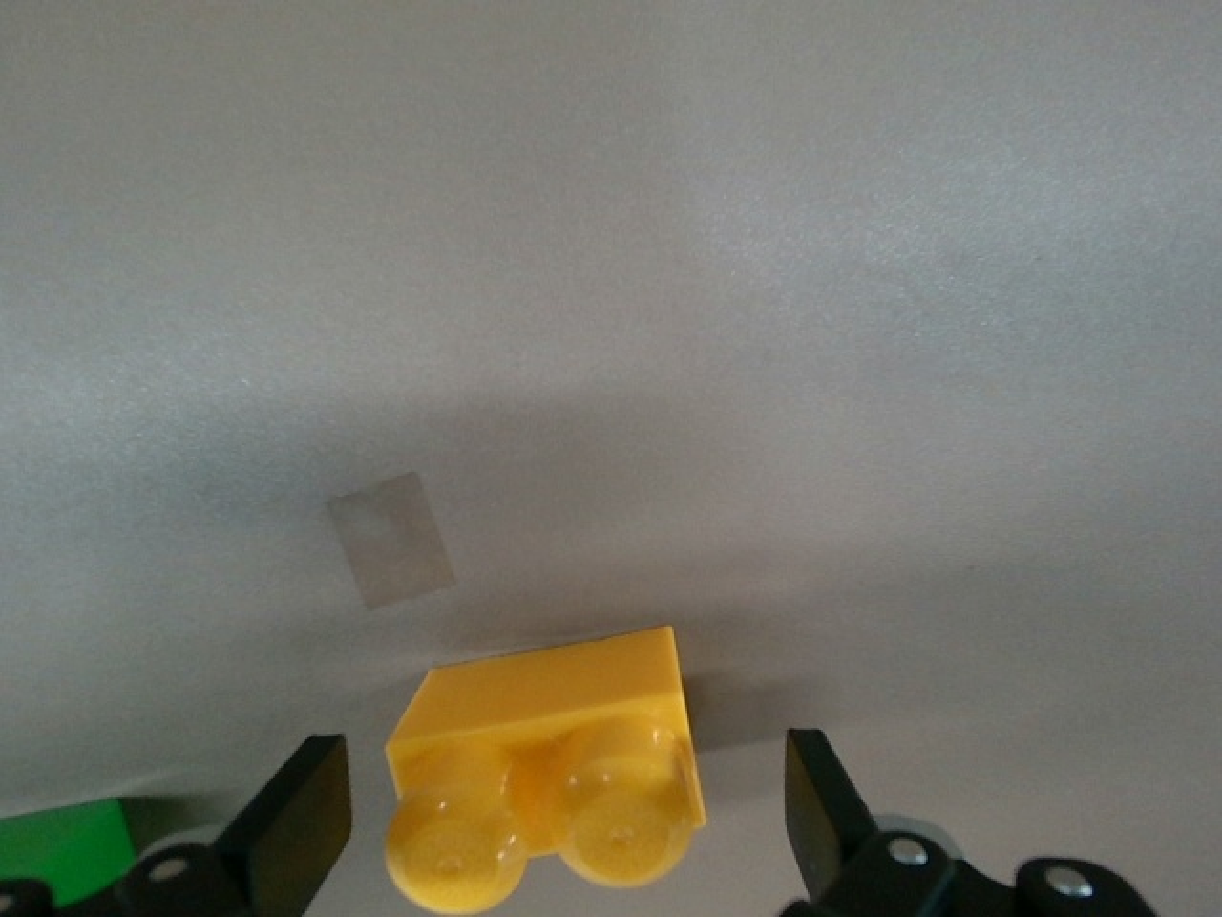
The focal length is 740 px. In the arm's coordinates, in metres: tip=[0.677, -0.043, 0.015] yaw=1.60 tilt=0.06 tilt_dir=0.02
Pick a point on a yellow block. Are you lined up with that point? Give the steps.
Yellow block: pixel (545, 767)
Going straight down, the gripper lands at: (570, 746)
Gap right in the image ≈ -0.004 m
Gap up in the image ≈ 0.001 m
Image right, in the arm's axes = (cos(yaw), sin(yaw)) = (cos(1.60), sin(1.60)) = (-0.029, 1.000)
Image up, in the arm's axes = (-sin(yaw), cos(yaw)) = (-1.000, -0.029)
Move = gap right × image right + gap up × image up = -0.004 × (-0.029, 1.000) + 0.001 × (-1.000, -0.029) = (-0.001, -0.004) m
New position = tip + move = (0.677, -0.043) + (-0.001, -0.004) = (0.676, -0.047) m
Length of the move = √((-0.001)² + (-0.004)²) = 0.004 m
Lined up (within 0.02 m)? 0.004 < 0.02, so yes
